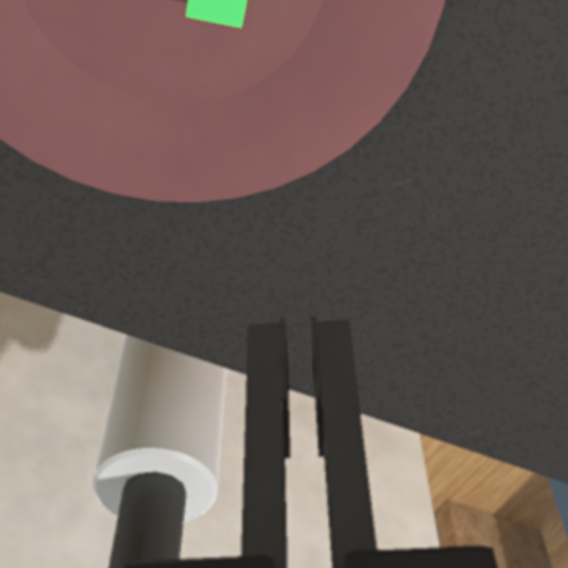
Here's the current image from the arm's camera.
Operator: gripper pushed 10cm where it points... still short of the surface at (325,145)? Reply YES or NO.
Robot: YES
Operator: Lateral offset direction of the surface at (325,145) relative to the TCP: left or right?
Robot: Right, judging by the image.
